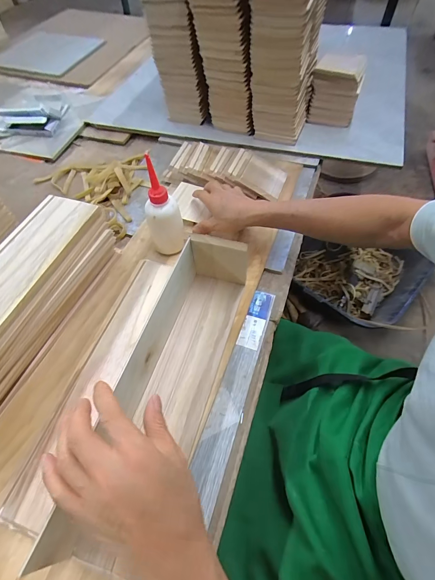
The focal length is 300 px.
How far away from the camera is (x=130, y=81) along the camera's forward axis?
1023 mm

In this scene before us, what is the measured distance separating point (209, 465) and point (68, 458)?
18.6cm

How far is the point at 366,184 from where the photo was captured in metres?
1.790

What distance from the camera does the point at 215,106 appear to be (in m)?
0.725

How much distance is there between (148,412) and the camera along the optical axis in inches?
10.63

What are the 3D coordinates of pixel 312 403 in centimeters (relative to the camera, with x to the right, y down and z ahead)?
(15.1, 18.0, 47.9)

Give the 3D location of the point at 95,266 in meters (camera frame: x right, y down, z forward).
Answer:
(-0.205, -0.039, 0.505)

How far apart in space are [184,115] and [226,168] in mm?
292

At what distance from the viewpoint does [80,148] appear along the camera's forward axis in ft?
2.621

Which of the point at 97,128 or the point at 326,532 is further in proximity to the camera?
the point at 97,128

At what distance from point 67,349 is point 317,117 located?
2.479 ft

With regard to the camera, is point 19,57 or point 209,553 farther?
point 19,57

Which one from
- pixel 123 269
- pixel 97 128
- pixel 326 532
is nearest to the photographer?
pixel 326 532

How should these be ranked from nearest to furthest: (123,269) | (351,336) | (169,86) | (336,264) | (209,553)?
(209,553)
(123,269)
(169,86)
(351,336)
(336,264)

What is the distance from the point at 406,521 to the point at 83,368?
401mm

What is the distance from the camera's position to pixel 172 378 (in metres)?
0.414

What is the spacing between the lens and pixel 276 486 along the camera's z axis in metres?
0.441

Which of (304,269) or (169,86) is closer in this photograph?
(169,86)

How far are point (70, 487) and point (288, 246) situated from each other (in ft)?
1.541

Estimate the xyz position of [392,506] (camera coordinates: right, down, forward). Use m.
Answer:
(0.171, 0.212, 0.295)

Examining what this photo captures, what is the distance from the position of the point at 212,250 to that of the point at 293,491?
13.58 inches

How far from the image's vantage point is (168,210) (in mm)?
485

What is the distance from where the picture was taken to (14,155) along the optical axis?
0.754 meters
